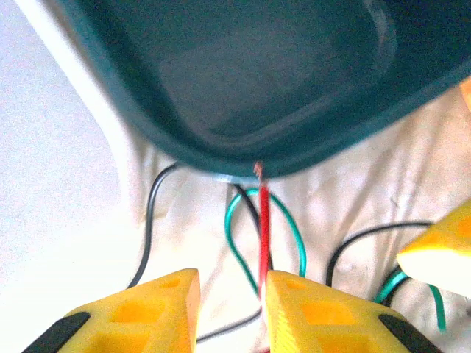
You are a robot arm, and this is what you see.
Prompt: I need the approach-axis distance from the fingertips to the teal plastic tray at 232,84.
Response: Approximately 96 millimetres.

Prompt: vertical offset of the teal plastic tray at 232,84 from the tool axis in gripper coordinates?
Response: Up: 49 millimetres.

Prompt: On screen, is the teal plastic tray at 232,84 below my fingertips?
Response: No.

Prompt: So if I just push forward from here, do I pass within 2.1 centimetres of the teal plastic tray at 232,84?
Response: no

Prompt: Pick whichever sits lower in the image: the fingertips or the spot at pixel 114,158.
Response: The fingertips.

